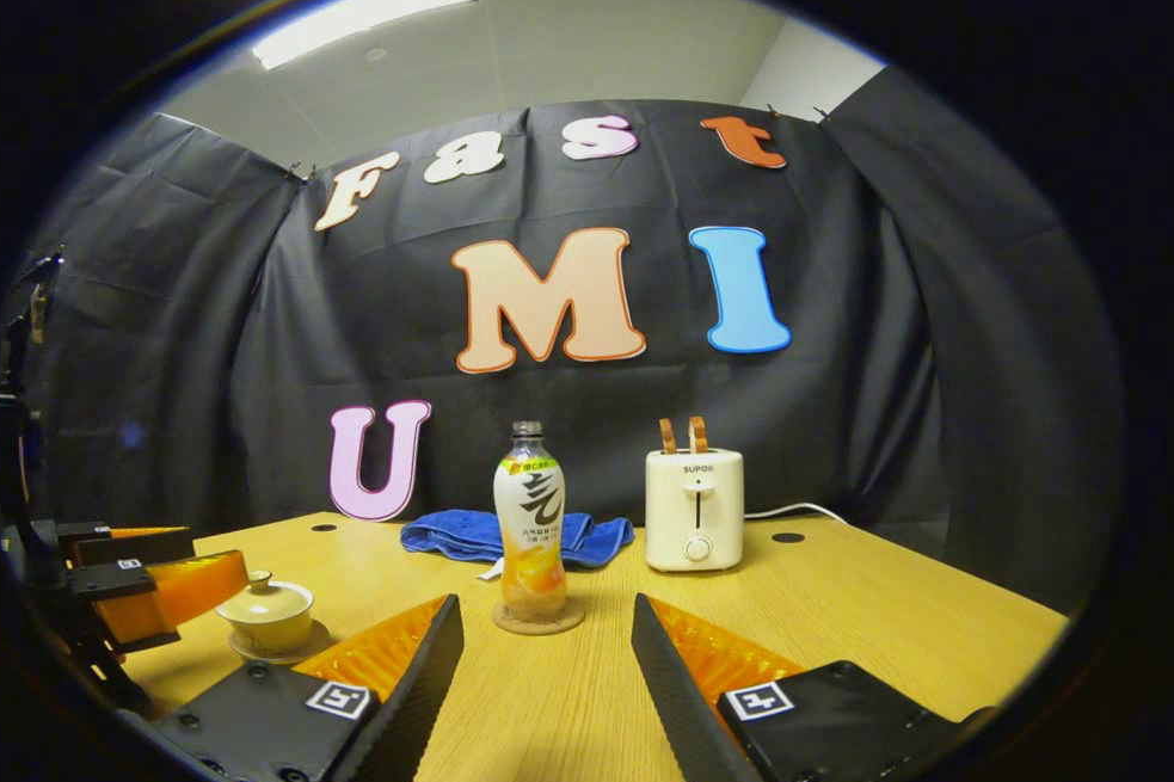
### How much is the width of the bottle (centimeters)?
Probably around 5 centimeters.

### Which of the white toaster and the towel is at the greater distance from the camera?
It's the towel.

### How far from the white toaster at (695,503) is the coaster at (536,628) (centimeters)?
Approximately 23 centimeters.

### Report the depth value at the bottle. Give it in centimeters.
30 centimeters, roughly.

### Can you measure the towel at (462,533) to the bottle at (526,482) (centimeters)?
About 31 centimeters apart.

